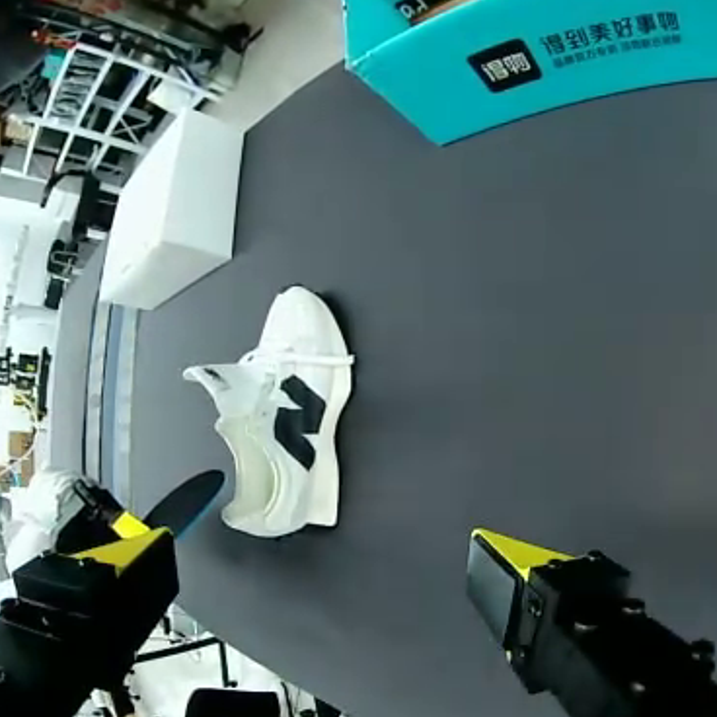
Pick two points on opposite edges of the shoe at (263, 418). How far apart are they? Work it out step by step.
Physical size ≈ 14.7 cm
Endpoints: (217, 431), (347, 396)
Apparent size = √((347 - 217)² + (431 - 396)²) = 135 px
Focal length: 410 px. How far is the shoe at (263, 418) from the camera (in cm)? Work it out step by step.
Depth = focal length · physical size / apparent size = 410 · 14.7 / 135 = 44.6 cm
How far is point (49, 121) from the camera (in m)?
2.643
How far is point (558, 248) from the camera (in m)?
0.303
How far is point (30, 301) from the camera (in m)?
3.704
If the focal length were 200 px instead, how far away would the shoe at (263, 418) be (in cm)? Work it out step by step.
Depth = focal length · physical size / apparent size = 200 · 14.7 / 135 = 21.8 cm
